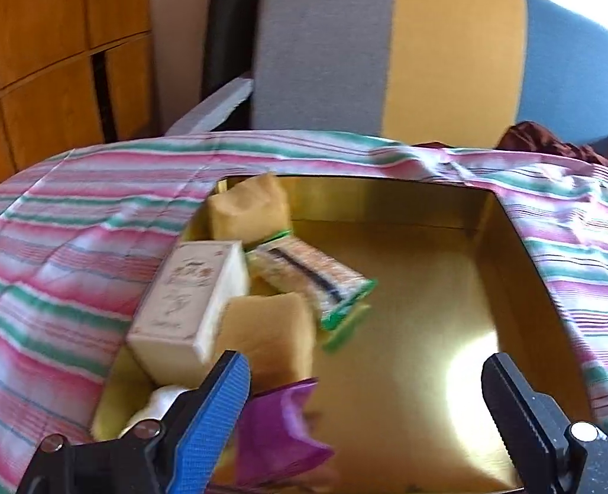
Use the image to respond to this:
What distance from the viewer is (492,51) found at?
0.793 metres

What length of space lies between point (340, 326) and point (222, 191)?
0.570 feet

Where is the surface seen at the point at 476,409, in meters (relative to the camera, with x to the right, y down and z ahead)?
(0.111, 0.109, 0.204)

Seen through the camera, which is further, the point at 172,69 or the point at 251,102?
the point at 172,69

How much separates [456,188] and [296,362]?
0.231 metres

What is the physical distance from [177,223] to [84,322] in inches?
5.95

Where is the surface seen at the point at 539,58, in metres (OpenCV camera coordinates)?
(0.638, -0.548, 0.768)

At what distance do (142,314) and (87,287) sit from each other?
5.82 inches

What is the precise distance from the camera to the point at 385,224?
0.365 m

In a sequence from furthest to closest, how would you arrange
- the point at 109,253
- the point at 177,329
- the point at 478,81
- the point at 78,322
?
the point at 478,81 > the point at 109,253 > the point at 78,322 > the point at 177,329

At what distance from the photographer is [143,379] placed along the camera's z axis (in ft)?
0.698

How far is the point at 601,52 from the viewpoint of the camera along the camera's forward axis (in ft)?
2.327

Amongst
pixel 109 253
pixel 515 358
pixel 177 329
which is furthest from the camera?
pixel 109 253

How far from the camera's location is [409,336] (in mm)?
258

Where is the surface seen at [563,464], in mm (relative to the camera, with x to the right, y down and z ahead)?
(53, 47, 52)

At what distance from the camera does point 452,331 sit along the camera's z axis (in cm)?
25.8

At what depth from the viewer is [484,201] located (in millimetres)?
324

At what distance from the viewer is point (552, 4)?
27.75 inches

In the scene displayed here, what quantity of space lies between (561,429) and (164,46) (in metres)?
1.517

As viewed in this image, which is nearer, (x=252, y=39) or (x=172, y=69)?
(x=252, y=39)

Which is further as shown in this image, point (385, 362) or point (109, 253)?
point (109, 253)

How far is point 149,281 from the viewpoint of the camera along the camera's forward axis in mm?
318

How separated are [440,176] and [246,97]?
0.751m
